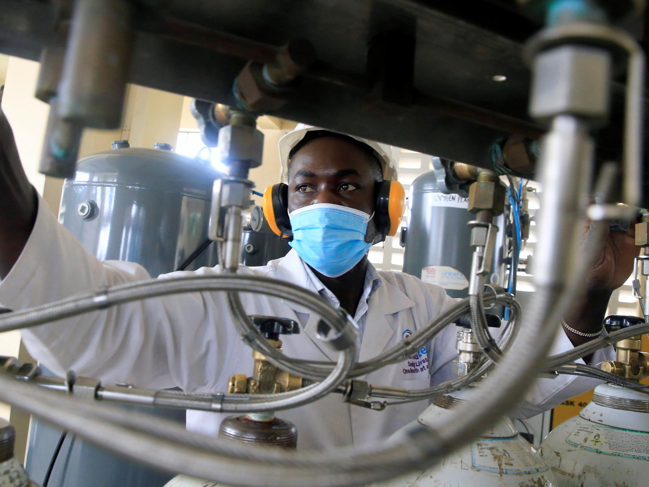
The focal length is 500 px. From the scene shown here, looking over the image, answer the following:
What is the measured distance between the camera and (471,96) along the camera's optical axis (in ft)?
1.48

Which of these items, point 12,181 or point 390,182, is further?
point 390,182

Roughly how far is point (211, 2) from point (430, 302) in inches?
38.5

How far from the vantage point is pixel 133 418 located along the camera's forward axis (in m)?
0.24

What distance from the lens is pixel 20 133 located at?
1.56 meters

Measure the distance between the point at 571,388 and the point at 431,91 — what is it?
0.77m

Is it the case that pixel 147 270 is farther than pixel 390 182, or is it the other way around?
pixel 147 270

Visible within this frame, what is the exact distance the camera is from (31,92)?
5.18ft

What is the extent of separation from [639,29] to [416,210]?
4.44ft

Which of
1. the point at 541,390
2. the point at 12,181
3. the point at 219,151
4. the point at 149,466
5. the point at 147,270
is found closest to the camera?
the point at 149,466

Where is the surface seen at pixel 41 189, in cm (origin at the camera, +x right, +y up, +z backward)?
(-89, 17, -156)

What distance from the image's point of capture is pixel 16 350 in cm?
147

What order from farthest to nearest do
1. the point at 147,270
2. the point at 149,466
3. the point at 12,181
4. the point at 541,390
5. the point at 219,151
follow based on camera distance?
1. the point at 147,270
2. the point at 541,390
3. the point at 12,181
4. the point at 219,151
5. the point at 149,466

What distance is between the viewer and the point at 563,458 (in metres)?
0.71

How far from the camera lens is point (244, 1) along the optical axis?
0.34 metres

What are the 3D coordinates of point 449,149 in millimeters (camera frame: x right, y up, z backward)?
(124, 94, -506)

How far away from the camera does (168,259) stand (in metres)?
1.31

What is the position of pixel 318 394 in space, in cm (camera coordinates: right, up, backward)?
(0, -12, -40)

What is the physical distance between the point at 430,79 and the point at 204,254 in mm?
1053

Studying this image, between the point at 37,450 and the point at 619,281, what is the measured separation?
54.4 inches

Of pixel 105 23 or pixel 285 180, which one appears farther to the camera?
pixel 285 180

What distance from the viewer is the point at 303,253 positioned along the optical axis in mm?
995

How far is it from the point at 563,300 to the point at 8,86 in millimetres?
1833
